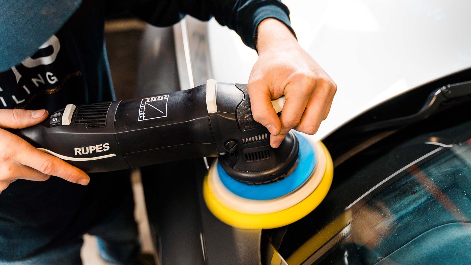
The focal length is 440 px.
Prompt: real length of the polisher head at pixel (271, 193)? Answer in m. Digits only.
Response: 0.170

Prompt: Report the depth value at the polisher head at pixel (271, 193). Answer in m. Digits only.
Response: 0.585

